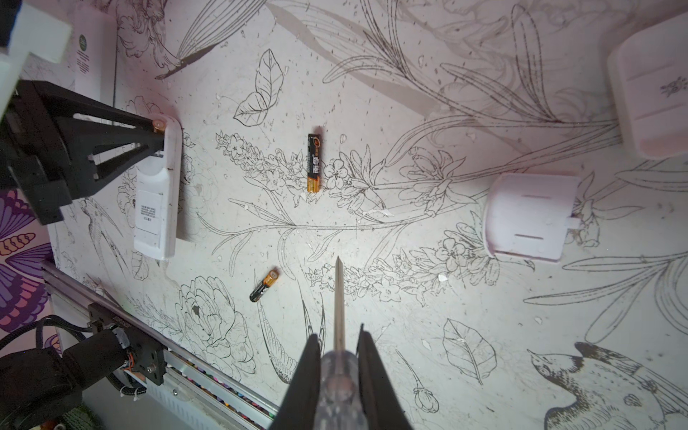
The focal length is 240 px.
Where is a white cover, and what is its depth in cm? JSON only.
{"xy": [529, 216], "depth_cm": 14.6}
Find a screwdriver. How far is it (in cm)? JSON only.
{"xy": [335, 387], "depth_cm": 6.8}
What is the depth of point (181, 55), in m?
0.240
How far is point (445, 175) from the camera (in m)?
0.161
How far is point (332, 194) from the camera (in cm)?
19.9
